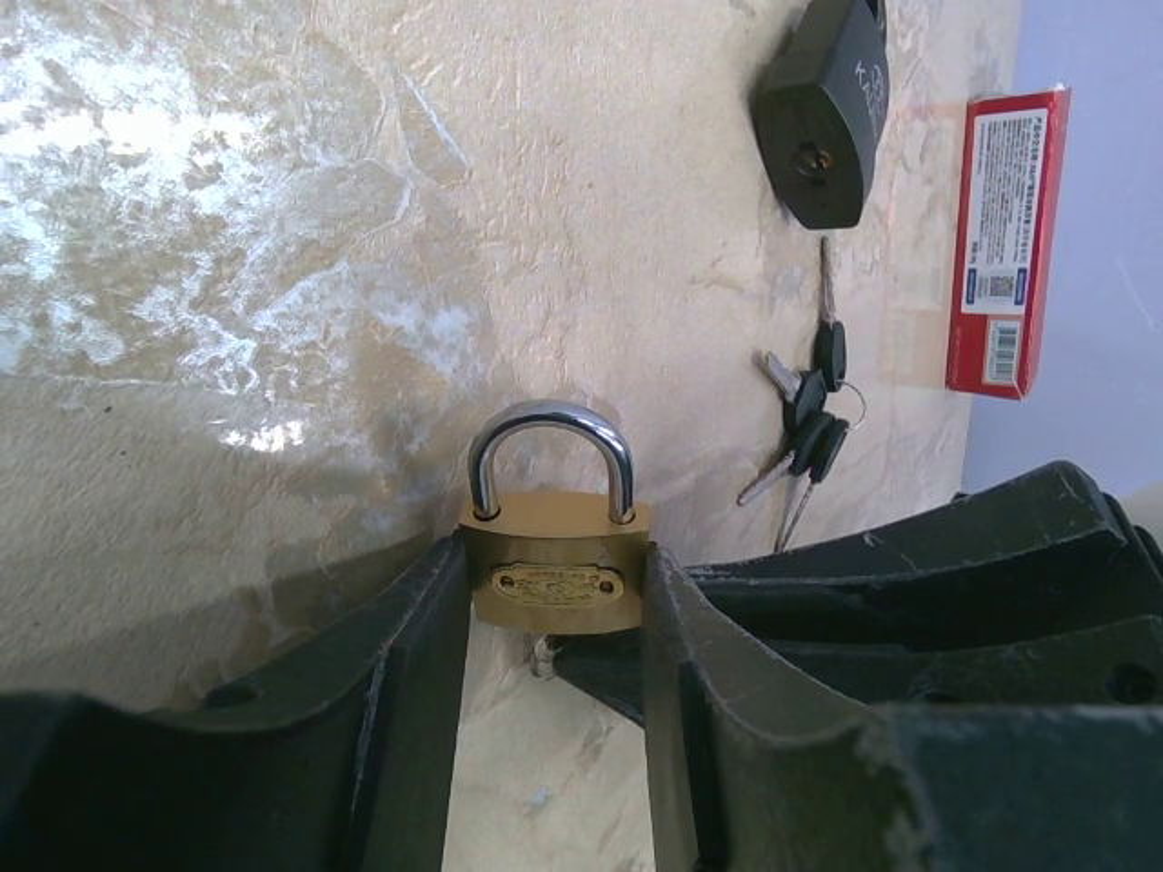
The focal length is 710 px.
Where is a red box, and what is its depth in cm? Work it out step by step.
Location: (1014, 135)
Edges: (987, 394), (1019, 97)
Span in pixels = √((1019 − 987)² + (394 − 97)²) = 299 px
Real span ≈ 18.3 cm
Depth = focal length × real span ÷ span in pixels = 710 × 18.3 ÷ 299 = 43.5 cm
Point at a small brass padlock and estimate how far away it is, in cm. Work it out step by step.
Location: (555, 554)
Edges: (465, 510), (648, 525)
Span in pixels = √((648 − 465)² + (525 − 510)²) = 184 px
Real span ≈ 3.7 cm
Depth = focal length × real span ÷ span in pixels = 710 × 3.7 ÷ 184 = 14.3 cm
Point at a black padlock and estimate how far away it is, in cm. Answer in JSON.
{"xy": [822, 99], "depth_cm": 20.1}
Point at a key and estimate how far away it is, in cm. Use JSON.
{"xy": [833, 436], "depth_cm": 28.4}
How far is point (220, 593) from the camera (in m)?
0.11
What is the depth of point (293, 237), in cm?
11.3
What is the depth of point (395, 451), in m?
0.14
